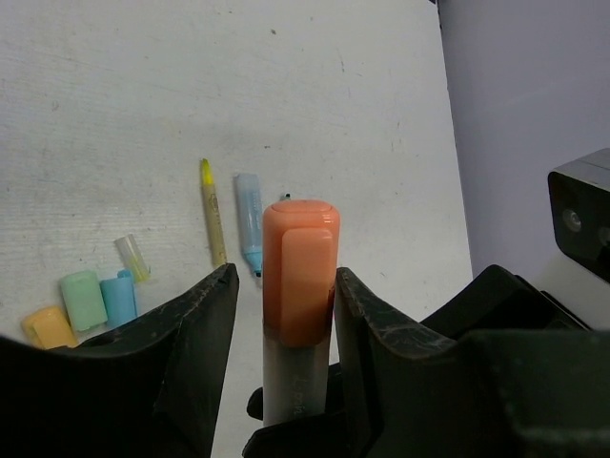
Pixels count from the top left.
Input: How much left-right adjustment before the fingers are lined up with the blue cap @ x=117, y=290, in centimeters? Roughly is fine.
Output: Left by 13 cm
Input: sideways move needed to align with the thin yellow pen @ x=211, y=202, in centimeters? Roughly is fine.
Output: Left by 8 cm
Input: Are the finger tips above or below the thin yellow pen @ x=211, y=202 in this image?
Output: Below
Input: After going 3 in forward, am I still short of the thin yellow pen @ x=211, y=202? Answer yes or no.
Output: Yes
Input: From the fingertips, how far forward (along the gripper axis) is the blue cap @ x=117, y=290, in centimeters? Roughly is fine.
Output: ~6 cm
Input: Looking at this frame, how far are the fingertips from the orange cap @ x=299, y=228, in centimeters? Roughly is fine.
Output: ~4 cm
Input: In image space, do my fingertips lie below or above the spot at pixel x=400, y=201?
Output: Below
